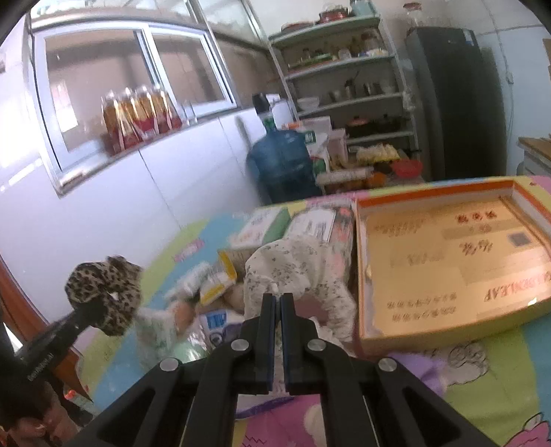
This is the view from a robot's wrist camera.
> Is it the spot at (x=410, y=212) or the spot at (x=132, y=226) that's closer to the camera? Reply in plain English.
Looks like the spot at (x=410, y=212).
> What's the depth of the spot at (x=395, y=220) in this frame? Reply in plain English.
Maybe 29.7 centimeters.
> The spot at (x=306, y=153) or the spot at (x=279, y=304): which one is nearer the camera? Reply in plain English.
Going with the spot at (x=279, y=304).
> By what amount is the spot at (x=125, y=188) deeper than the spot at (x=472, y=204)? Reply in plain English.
22.2 centimeters.
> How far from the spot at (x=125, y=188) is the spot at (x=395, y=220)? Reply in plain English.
Straight line: 58.1 centimeters.
